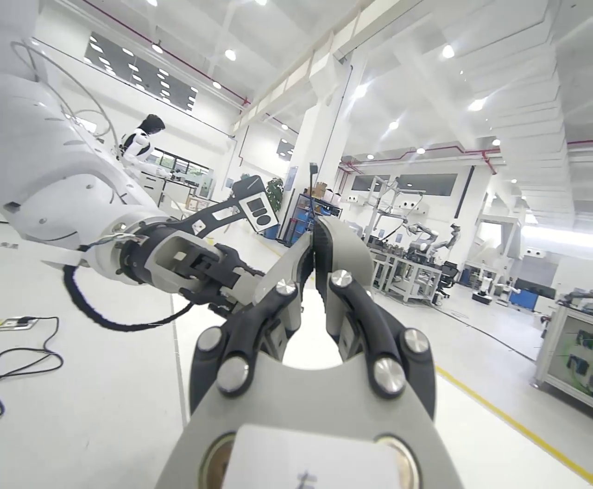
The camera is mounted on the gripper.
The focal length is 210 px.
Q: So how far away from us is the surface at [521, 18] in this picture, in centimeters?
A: Estimated at 279.1 centimeters.
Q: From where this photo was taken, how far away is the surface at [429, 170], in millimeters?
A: The camera is 6905 millimeters from the surface at [429, 170].
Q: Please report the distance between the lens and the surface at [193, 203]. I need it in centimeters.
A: That's 274.7 centimeters.
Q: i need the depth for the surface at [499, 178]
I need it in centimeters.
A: 623.0 centimeters.
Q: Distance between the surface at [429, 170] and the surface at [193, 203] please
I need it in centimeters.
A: Estimated: 707.7 centimeters.
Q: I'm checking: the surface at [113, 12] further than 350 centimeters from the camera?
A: yes
